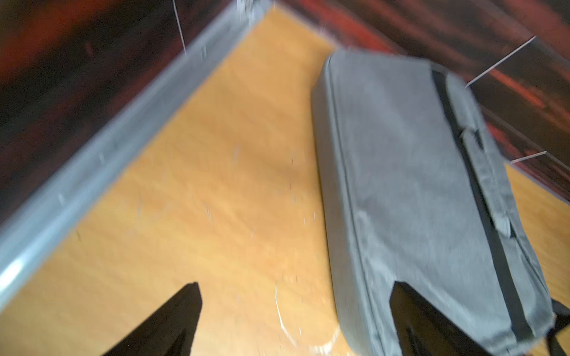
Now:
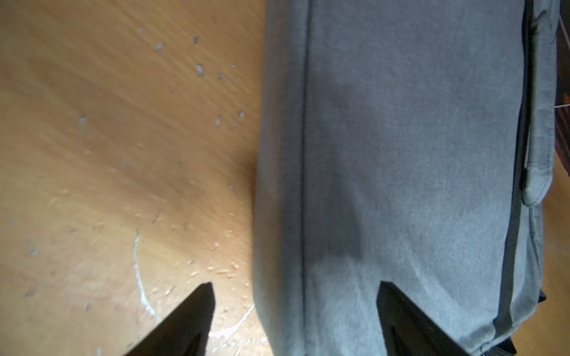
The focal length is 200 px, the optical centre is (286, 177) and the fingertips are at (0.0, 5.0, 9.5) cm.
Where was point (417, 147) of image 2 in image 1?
[410, 218]
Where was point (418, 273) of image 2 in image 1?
[430, 287]
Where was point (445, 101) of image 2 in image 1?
[418, 192]
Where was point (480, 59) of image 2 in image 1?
[431, 166]
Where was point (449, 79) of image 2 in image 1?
[416, 180]
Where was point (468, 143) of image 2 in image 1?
[439, 209]
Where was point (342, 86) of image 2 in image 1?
[364, 200]
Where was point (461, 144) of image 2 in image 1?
[435, 210]
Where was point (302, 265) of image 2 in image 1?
[365, 283]
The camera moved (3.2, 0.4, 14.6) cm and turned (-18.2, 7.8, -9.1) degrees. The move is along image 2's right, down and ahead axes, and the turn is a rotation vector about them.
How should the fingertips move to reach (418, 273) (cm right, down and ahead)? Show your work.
Match in image 1: (430, 287)
Lens distortion: small, but non-square pixels can throw off triangulation
Estimated depth ≈ 12.7 cm
Right of the camera ≈ 8.4 cm
Down from the camera ≈ 5.7 cm
Offset = (right, down, depth) - fingertips = (8.4, 5.7, 12.7) - (0.0, 5.0, 9.5) = (8.4, 0.7, 3.2) cm
If I closed now, would that point be between the fingertips? no
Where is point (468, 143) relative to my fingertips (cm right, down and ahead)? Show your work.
Match in image 1: (439, 209)
Lens distortion: small
With the camera's turn undone = (439, 209) rotated by (18.2, -7.8, 9.1) degrees = (396, 165)
Parallax in x = 396 - 468 = -72 px
Pixels from centre = 396 - 286 = 110 px
Depth = (focal length · move right - pixels from centre · move ahead) / parallax = (200 · 3.2 - 110 · 14.6) / (-72) = (640 - 1606) / (-72) = -966 / (-72) = 13.4 cm
Right of the camera = (x - centre x) · depth / focal length = (468 - 286) · 13.4 / 200 = 12.2 cm
Down from the camera = (y - centre y) · depth / focal length = (143 - 177) · 13.4 / 200 = -2.3 cm
Offset = (right, down, depth) - fingertips = (12.2, -2.3, 13.4) - (0.0, 5.0, 9.5) = (12.2, -7.3, 3.9) cm
If I closed now, would that point be between the fingertips? no
